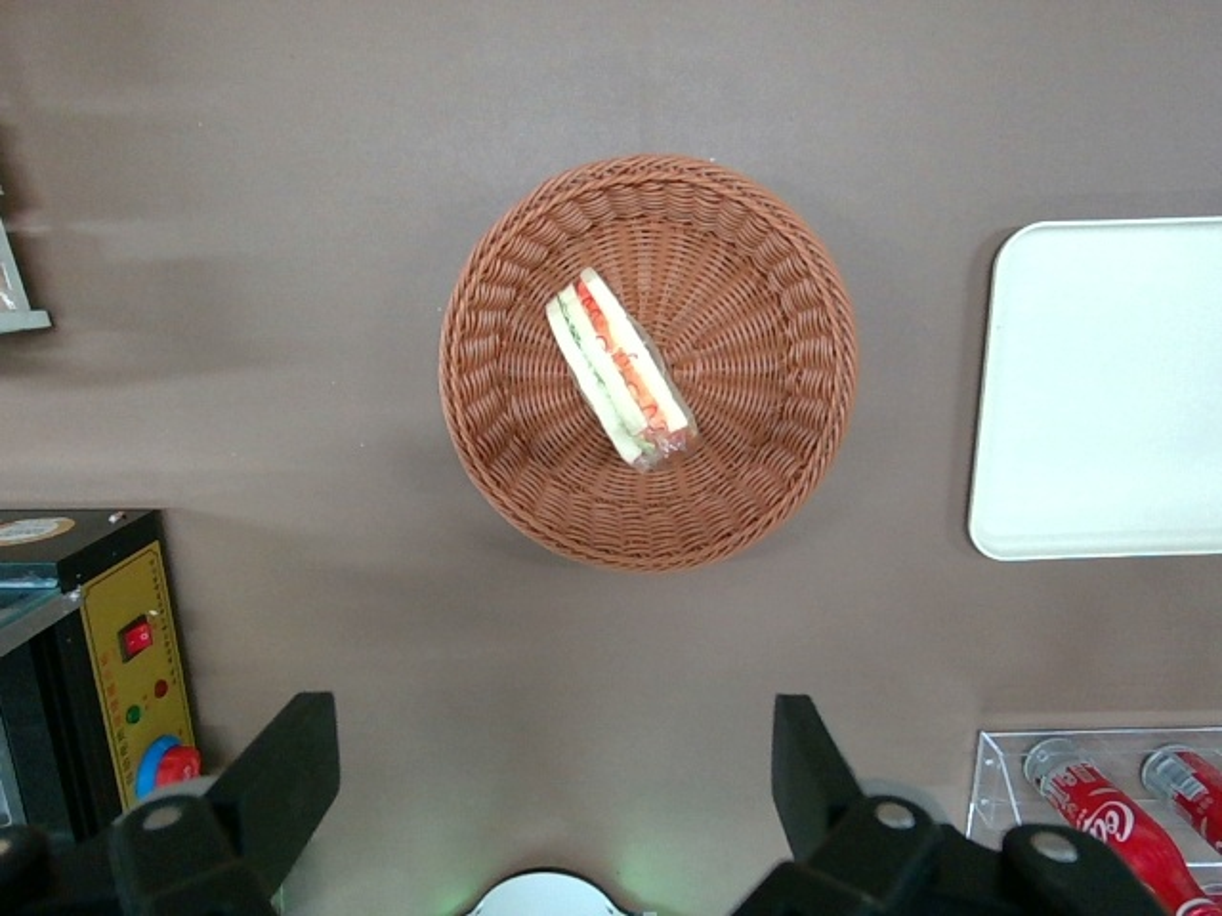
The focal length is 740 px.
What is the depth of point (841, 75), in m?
0.52
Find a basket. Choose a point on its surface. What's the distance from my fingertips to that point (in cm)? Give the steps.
Where the fingertips would meet: pixel (561, 705), depth ~ 16.3 cm
Basket: pixel (781, 411), depth ~ 56.6 cm
Forward = object depth - fingertip depth = 56.6 - 16.3 = 40.3 cm
Right of the fingertips ~ 13.9 cm
Down from the fingertips ~ -9.6 cm
Straight-line distance = sqrt(forward**2 + right**2 + down**2) = sqrt(40.3**2 + 13.9**2 + (-9.6)**2) = 43.7 cm
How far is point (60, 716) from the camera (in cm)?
50.1
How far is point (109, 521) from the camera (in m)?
0.57
